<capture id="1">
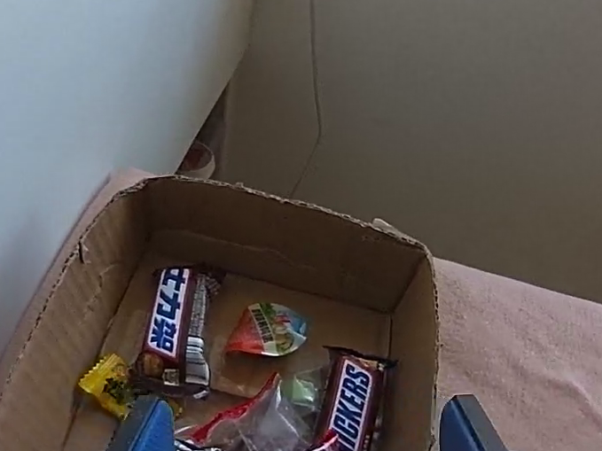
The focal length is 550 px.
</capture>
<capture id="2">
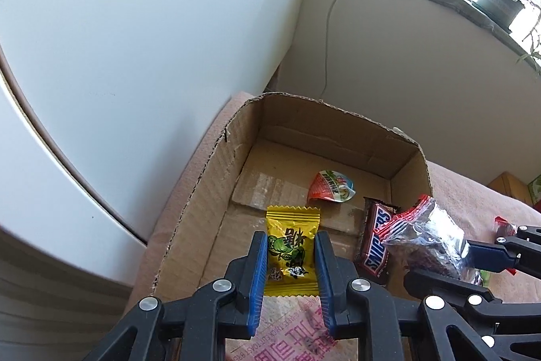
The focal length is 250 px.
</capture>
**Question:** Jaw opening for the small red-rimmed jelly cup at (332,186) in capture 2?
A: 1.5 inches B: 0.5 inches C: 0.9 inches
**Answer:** A

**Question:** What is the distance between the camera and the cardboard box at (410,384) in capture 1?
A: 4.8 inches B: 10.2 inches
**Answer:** B

